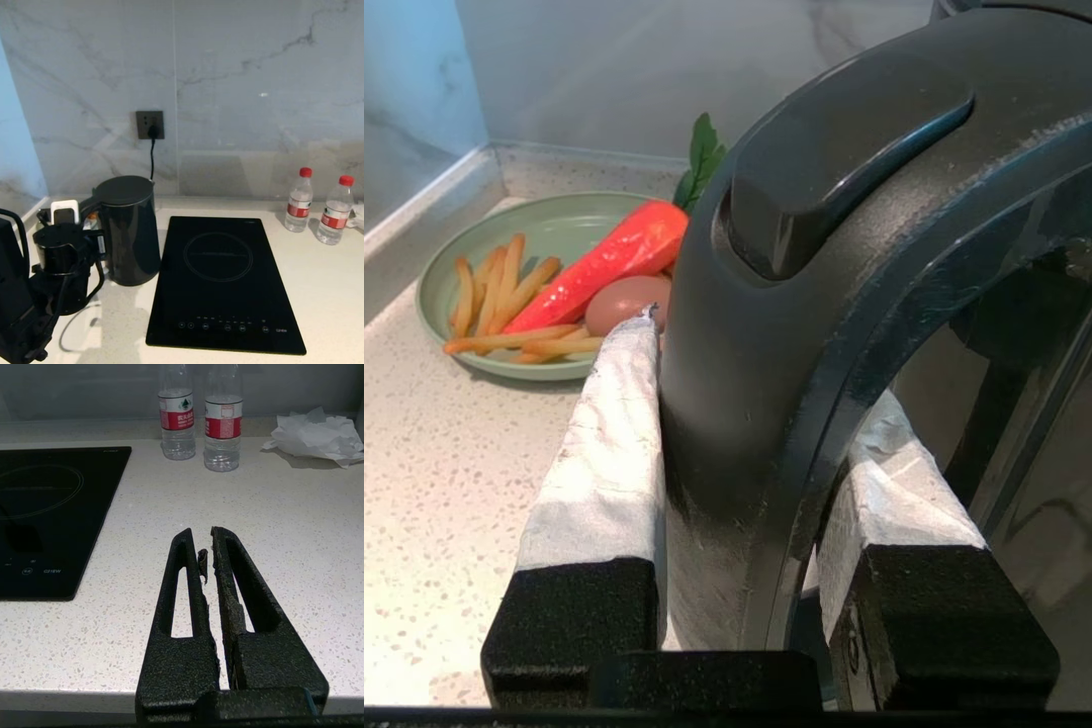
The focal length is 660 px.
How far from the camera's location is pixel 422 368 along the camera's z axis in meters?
0.40

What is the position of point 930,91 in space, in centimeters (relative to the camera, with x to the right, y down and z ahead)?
(2.6, -3.5, 8.8)

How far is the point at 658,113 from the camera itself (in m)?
0.46

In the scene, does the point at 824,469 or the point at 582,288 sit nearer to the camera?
the point at 824,469

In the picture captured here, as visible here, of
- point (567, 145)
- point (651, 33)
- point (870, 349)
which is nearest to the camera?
point (870, 349)

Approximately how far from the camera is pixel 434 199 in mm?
480

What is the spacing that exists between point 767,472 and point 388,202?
459 millimetres

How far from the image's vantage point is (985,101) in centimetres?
8.6

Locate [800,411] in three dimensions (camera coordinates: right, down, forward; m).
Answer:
(0.009, 0.006, 0.086)

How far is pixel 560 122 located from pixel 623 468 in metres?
0.46

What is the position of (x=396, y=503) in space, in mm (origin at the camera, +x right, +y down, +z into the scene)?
(-171, 72, 322)

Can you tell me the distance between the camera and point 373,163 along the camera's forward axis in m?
0.44

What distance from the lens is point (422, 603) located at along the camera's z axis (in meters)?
0.28

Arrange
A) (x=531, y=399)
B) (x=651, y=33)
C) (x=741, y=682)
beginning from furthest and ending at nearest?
(x=651, y=33), (x=531, y=399), (x=741, y=682)

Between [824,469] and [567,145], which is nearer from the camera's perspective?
[824,469]

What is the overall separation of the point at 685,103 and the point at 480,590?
0.34 metres

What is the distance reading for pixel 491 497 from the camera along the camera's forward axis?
0.33m

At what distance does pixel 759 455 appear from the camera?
3.60 inches

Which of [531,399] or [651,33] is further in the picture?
[651,33]

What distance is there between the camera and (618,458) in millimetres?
98

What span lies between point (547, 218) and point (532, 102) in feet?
0.29

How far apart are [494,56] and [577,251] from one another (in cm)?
15.6
